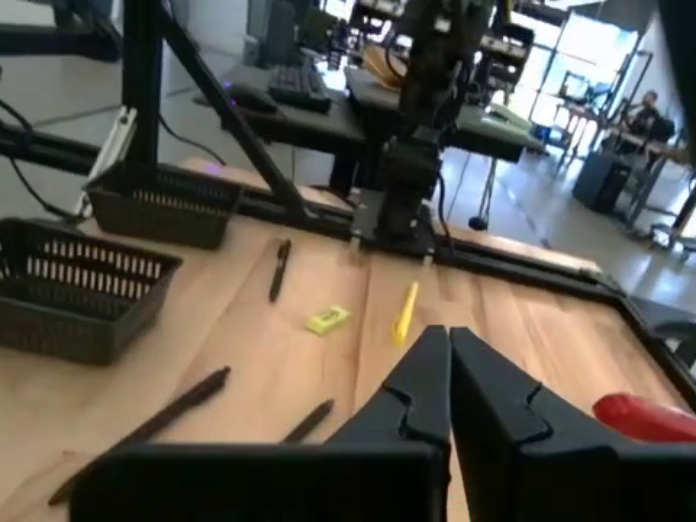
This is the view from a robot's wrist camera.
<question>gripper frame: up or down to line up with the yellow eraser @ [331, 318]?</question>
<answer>Down.</answer>
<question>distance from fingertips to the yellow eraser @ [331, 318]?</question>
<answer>~39.6 centimeters.</answer>
